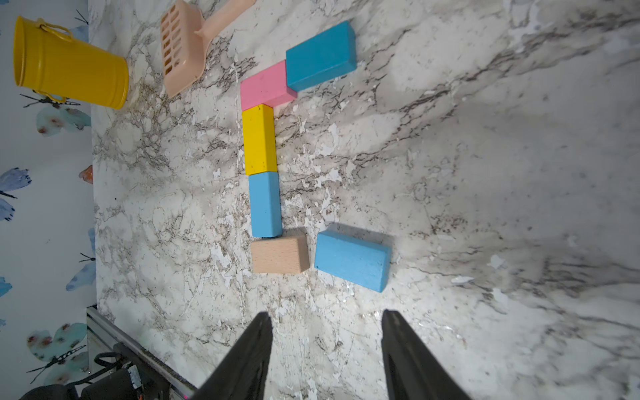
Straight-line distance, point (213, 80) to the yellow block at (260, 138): 0.126 m.
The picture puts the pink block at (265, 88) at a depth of 0.209 m.
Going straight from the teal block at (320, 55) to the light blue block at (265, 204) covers 0.127 m.
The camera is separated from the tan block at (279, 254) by 0.205 m.
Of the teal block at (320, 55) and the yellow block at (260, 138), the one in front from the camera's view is the teal block.
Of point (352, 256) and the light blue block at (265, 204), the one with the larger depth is the light blue block at (265, 204).
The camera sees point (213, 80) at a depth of 0.276 m.
